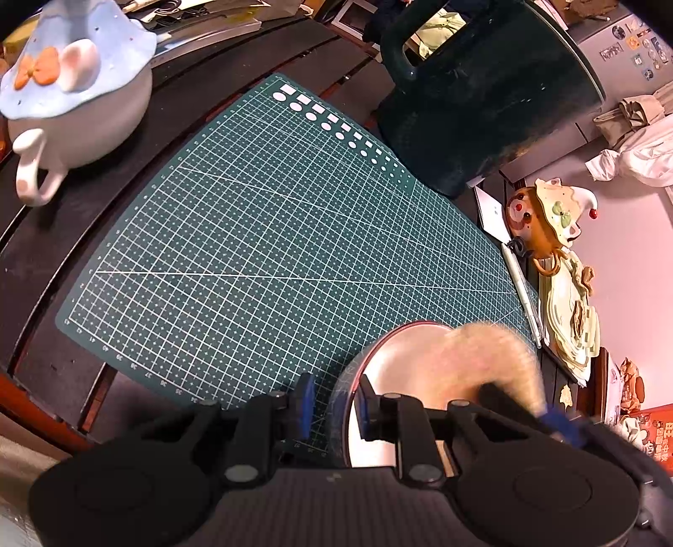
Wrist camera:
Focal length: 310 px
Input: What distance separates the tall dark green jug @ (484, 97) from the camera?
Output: about 0.210 meters
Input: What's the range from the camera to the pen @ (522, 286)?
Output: about 0.349 meters
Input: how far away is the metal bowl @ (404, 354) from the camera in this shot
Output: about 0.166 meters
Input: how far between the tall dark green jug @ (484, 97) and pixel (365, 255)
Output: about 0.188 meters
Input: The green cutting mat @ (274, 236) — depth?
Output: about 0.209 meters
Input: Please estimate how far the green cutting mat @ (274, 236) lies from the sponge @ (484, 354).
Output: about 0.154 meters
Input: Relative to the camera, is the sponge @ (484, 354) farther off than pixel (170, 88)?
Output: no
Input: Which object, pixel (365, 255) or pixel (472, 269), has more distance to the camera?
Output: pixel (472, 269)
